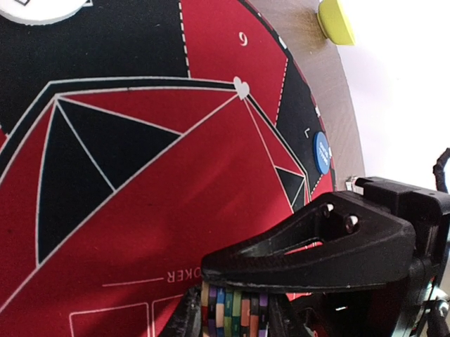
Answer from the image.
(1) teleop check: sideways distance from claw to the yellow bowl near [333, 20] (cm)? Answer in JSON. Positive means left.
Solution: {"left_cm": -17.2}
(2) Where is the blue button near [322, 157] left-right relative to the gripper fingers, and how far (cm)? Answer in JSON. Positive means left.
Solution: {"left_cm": -9.8}
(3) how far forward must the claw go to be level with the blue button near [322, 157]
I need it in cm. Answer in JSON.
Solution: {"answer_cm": 17.7}
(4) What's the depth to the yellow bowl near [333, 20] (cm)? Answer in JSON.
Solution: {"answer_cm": 32.8}
